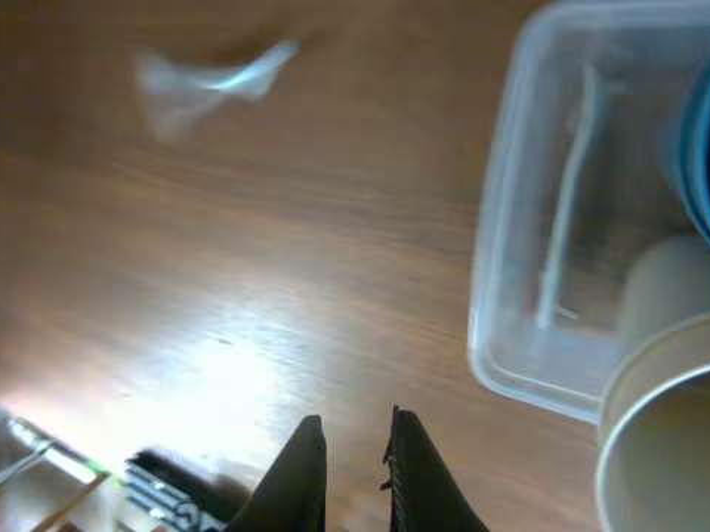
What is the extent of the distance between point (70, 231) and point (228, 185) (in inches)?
9.60

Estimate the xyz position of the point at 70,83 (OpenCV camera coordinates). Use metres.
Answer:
(-0.301, -0.193, 0.495)

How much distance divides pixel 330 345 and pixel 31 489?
9.464 ft

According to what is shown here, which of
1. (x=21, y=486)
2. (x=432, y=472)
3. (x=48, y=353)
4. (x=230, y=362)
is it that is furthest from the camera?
(x=21, y=486)

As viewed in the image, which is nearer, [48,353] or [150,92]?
[150,92]

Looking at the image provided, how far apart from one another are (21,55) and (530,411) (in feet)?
2.06

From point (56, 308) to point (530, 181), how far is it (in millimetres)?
562

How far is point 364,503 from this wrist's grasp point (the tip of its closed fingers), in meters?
0.38

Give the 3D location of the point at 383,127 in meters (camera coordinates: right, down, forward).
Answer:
(0.021, -0.102, 0.355)

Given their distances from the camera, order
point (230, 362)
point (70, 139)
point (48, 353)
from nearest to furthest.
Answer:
point (230, 362), point (70, 139), point (48, 353)

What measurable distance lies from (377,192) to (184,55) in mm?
223

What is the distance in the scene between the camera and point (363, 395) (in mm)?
408

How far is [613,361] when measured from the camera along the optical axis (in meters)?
0.32

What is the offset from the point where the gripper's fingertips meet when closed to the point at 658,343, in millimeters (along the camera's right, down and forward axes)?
(94, -11, 50)

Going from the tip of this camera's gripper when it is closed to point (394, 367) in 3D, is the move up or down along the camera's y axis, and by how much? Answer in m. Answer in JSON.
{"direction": "down", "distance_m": 0.047}

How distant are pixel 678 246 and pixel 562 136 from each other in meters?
0.09

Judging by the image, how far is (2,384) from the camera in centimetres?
68.1

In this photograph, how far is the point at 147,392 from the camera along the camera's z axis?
0.54 m

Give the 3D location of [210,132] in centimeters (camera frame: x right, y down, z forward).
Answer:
(-12.9, -12.0, 42.5)

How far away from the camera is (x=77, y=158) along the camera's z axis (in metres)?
0.51

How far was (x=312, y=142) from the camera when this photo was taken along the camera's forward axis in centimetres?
38.3

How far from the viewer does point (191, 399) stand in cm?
50.5

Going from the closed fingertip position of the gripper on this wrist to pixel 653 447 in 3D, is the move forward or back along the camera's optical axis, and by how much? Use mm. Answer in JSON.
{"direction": "forward", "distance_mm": 90}

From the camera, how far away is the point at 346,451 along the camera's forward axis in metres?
0.43

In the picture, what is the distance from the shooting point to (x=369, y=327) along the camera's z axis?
0.39 metres

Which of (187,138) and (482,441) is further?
(187,138)

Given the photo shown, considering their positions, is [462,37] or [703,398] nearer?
[703,398]
